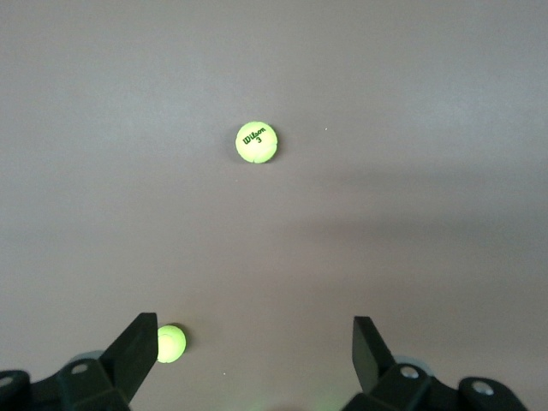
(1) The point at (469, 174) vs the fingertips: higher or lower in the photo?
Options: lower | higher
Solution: higher
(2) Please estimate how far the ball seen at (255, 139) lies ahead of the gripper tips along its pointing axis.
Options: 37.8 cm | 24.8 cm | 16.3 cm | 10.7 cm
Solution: 37.8 cm
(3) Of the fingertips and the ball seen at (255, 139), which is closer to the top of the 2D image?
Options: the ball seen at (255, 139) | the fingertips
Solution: the ball seen at (255, 139)
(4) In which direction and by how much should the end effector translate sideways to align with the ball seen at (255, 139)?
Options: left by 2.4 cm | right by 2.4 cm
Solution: left by 2.4 cm
